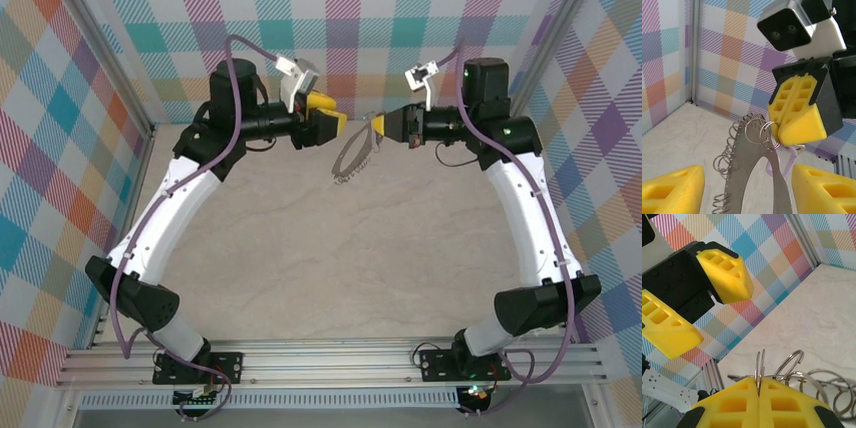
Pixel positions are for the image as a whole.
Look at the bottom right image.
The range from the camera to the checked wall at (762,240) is 75.3 cm.
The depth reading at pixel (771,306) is 91.5 cm.
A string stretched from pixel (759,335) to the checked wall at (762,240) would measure 41.3 cm.
